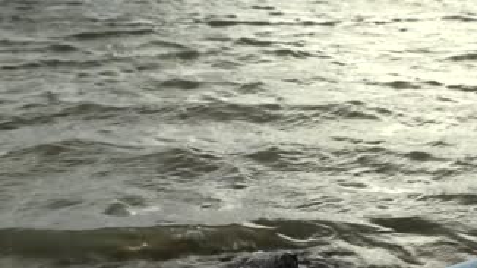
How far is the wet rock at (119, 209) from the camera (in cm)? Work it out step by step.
Edge pixels: (104, 212), (131, 212)
Actual size ≈ 29.1 cm
Size in the image = 131 − 104 = 27 px
Focal length ≈ 870 px
Distance = focal length × actual size / size in the image = 870 × 29.1 / 27 = 937.7 cm
